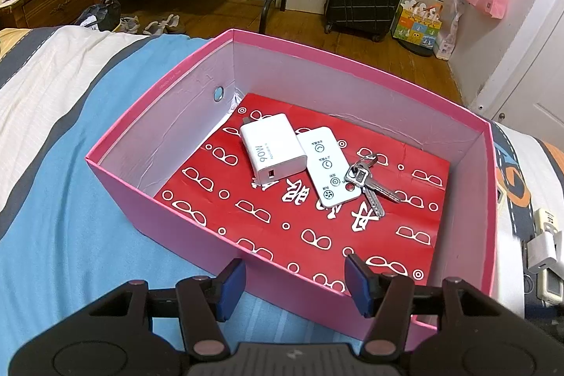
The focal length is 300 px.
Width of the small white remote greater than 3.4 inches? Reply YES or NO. NO
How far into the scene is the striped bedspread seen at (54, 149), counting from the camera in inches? 11.2 inches
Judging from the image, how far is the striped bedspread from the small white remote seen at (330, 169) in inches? 13.7 inches
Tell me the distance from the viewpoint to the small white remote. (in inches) 10.8 inches
